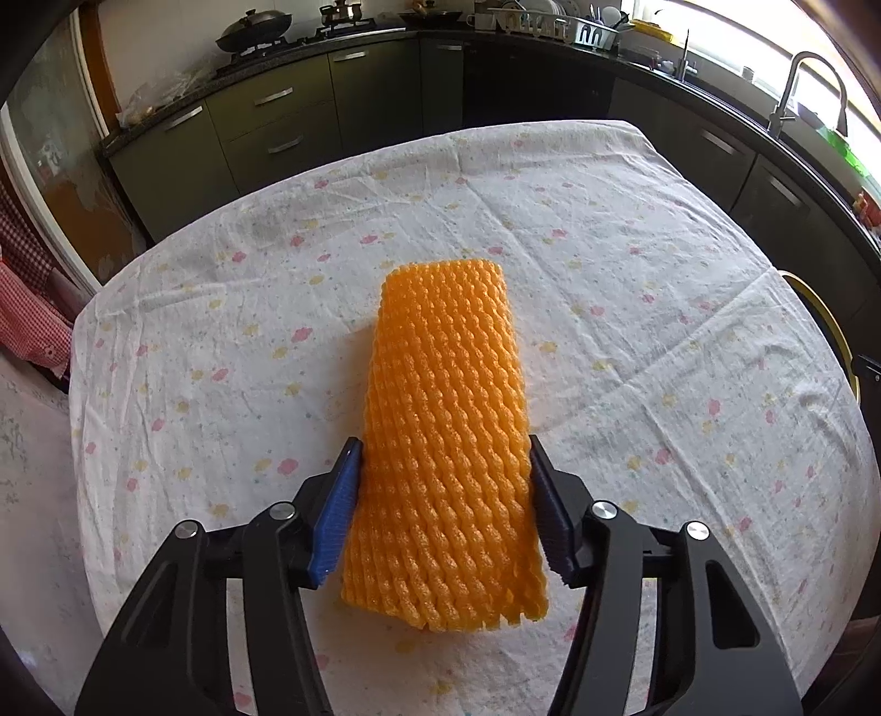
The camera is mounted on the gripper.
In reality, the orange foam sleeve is 0.05 m wide.
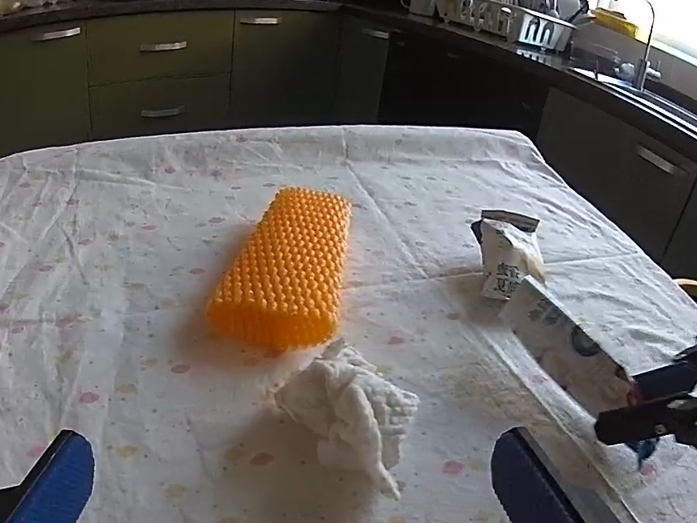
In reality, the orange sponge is 0.06 m wide.
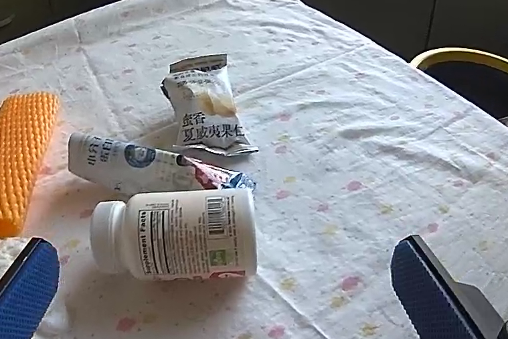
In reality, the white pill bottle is 0.04 m wide.
